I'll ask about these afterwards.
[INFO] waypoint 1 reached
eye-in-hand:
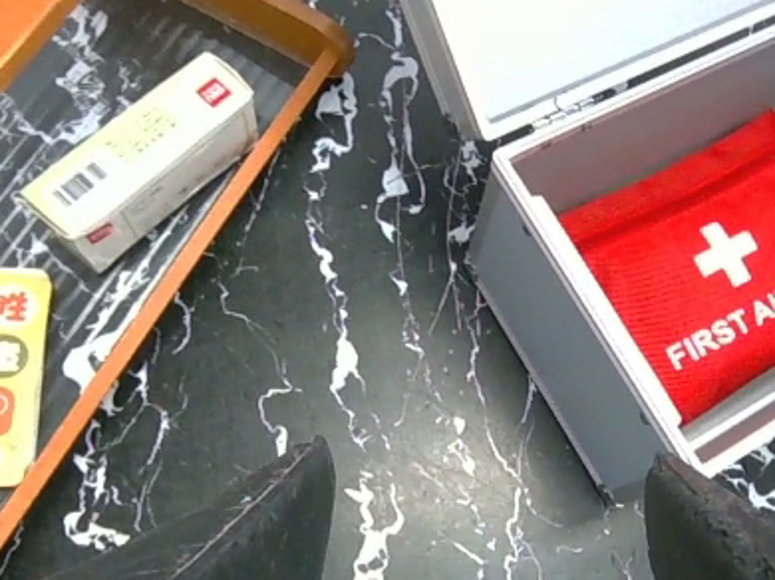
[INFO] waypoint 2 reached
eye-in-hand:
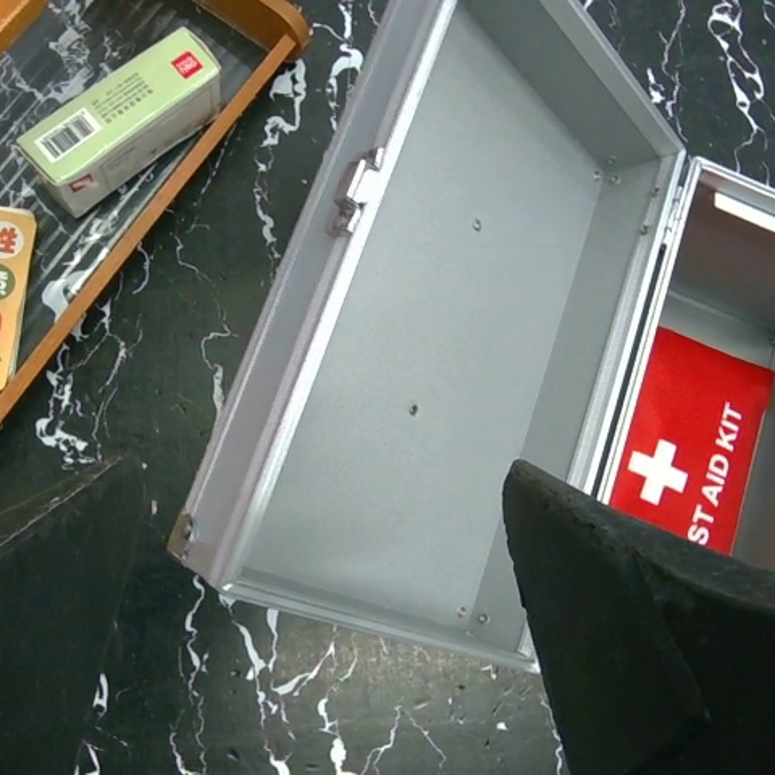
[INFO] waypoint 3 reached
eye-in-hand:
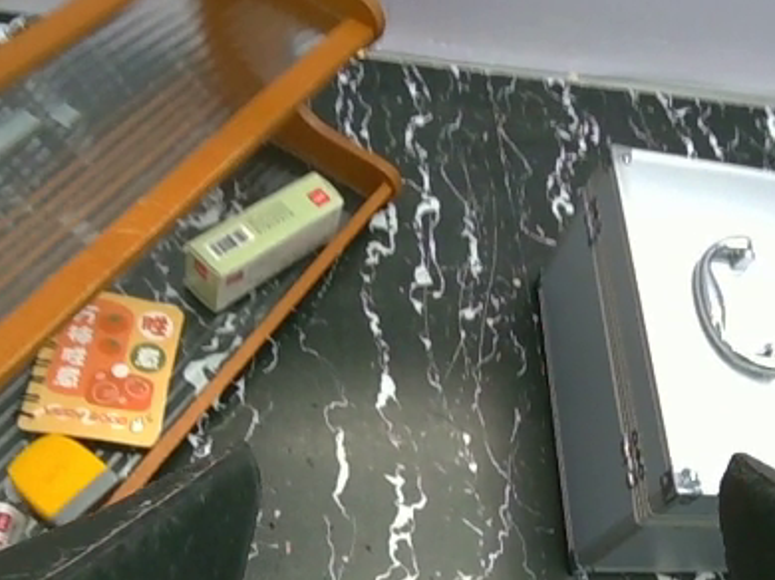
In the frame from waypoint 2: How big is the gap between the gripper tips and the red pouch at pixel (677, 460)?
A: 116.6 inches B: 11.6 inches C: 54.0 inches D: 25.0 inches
B
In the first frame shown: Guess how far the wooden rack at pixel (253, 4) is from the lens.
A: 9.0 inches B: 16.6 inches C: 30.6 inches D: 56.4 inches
B
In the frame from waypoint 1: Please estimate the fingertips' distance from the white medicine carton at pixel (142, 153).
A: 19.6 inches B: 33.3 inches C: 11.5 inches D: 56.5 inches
C
